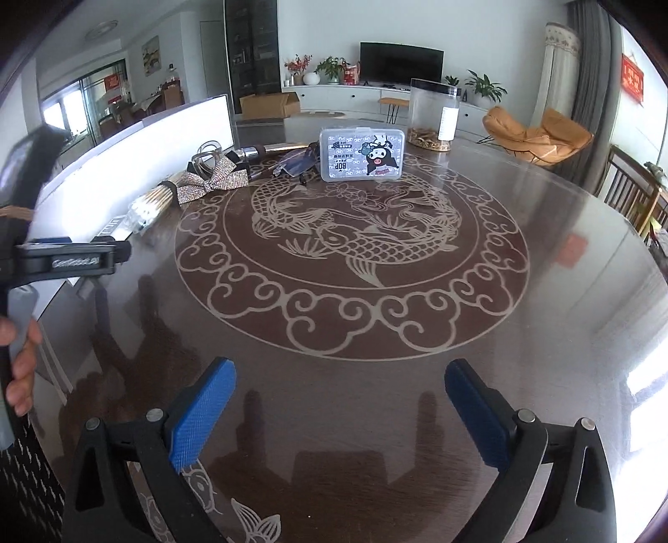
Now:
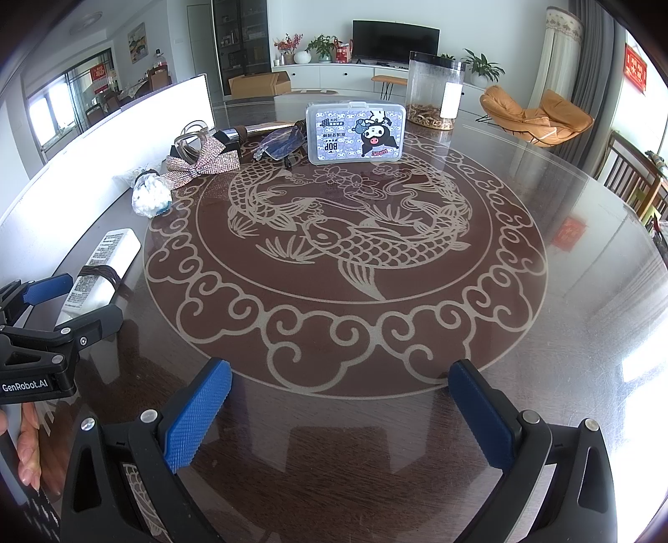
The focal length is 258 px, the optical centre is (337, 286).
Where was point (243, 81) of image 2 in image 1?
[253, 101]
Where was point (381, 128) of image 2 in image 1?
[383, 151]
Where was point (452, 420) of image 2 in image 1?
[441, 382]
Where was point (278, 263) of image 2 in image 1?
[296, 258]
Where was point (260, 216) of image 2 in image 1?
[280, 222]
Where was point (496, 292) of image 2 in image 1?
[479, 284]
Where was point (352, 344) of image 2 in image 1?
[357, 319]
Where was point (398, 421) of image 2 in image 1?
[394, 379]
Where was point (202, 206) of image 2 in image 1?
[228, 213]
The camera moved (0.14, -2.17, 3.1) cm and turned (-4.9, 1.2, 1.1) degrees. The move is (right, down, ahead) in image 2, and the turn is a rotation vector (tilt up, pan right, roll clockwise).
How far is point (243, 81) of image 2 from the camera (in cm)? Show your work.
Match in image 1: (253, 101)
Lens distortion: too large to triangulate
Estimated depth ≈ 201.9 cm
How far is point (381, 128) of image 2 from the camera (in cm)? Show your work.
Match in image 1: (383, 151)
Lens distortion: too large to triangulate
Estimated depth ≈ 19.6 cm
